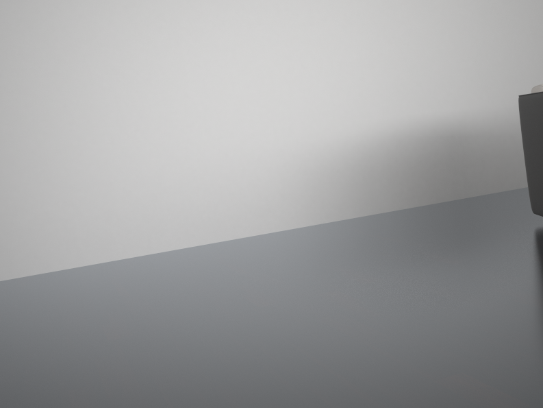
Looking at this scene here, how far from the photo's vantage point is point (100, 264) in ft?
11.2

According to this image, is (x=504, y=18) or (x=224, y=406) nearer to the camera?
(x=224, y=406)

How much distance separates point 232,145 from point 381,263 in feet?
4.54

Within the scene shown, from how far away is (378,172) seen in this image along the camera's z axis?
4088mm

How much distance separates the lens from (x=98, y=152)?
3.39m

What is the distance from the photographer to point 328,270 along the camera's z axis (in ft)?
8.71

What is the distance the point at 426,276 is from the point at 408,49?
223 centimetres

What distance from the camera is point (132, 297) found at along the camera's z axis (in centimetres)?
257

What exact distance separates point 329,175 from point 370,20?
1098 millimetres

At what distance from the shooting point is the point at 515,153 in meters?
4.52

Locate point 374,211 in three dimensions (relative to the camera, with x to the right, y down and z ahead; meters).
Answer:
(0.68, 0.05, 4.09)

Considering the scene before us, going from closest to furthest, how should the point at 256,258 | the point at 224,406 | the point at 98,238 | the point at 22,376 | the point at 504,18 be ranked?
the point at 224,406, the point at 22,376, the point at 256,258, the point at 98,238, the point at 504,18

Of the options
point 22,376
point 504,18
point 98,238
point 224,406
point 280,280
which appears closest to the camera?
point 224,406

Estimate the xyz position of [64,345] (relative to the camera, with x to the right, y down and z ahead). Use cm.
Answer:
(-68, 46, 202)

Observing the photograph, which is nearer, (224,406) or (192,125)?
(224,406)

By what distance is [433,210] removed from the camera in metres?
3.99

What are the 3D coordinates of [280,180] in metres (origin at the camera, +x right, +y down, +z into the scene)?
(0.06, -0.15, 3.82)

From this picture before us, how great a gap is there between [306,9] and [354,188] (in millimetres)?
1218

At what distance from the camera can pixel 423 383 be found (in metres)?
1.45

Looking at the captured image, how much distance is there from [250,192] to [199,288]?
1.25m

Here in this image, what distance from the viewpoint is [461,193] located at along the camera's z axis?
4354 mm

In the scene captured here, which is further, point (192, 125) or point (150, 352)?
point (192, 125)

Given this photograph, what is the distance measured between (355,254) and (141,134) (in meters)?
1.43
